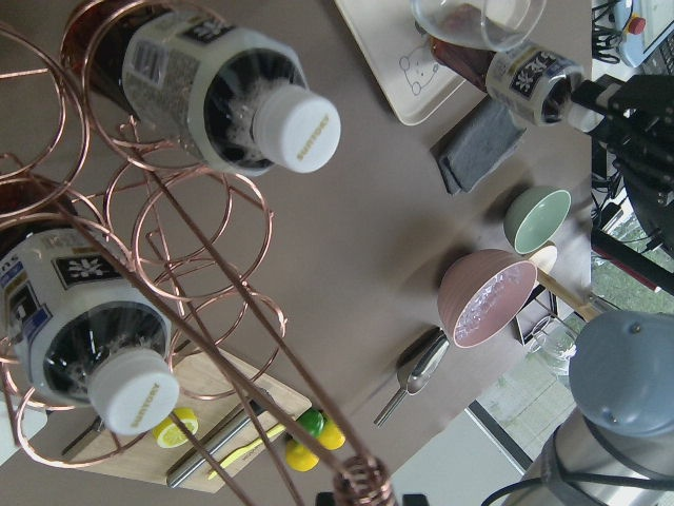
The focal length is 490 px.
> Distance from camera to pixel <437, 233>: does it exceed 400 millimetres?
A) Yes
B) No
A) Yes
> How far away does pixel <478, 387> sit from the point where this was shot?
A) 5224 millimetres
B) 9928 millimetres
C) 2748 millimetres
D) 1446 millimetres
D) 1446 millimetres
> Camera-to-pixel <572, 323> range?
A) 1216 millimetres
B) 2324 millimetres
A) 1216 millimetres
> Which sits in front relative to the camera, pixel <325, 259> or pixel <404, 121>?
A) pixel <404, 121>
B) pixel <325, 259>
A) pixel <404, 121>
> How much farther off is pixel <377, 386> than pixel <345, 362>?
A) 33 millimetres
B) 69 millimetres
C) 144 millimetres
C) 144 millimetres
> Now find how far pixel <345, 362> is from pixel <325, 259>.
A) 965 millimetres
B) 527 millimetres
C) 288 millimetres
C) 288 millimetres
